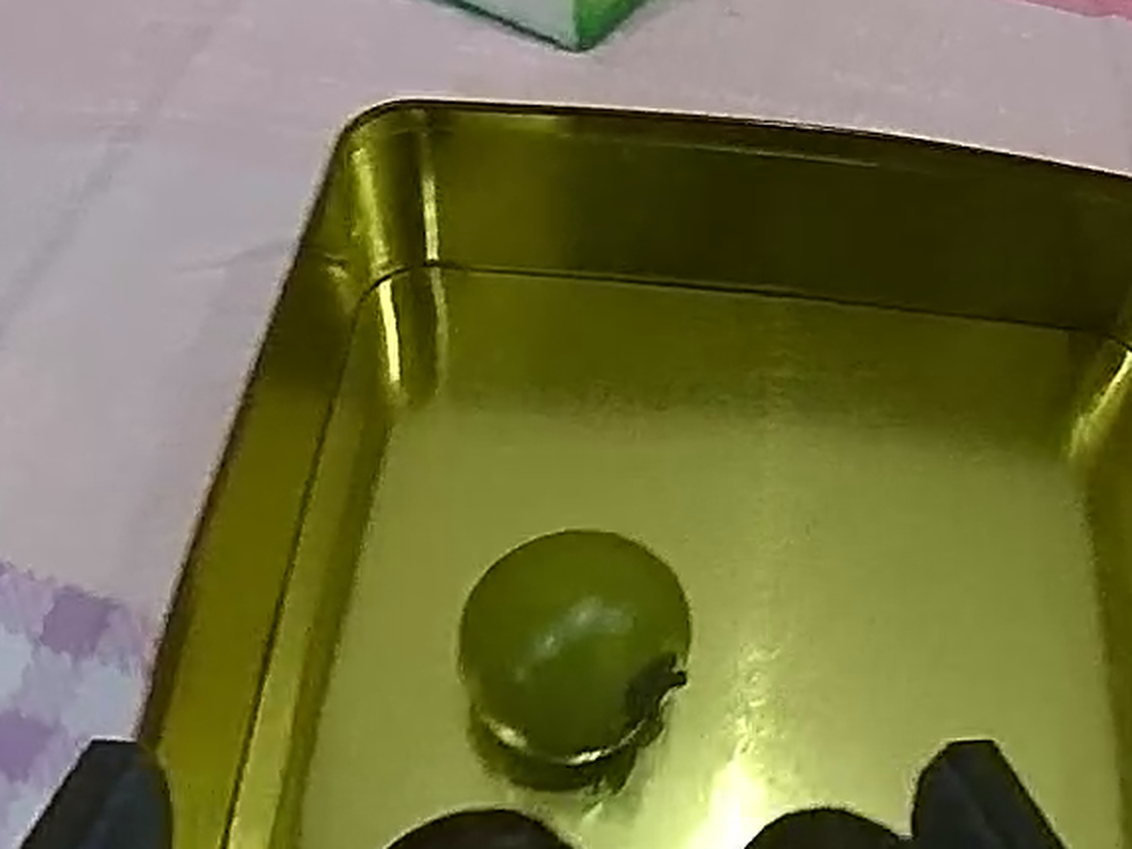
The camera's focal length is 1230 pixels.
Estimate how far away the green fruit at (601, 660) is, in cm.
18.8
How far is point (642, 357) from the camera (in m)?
0.245
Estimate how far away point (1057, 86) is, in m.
0.301
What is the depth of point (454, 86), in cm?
29.7
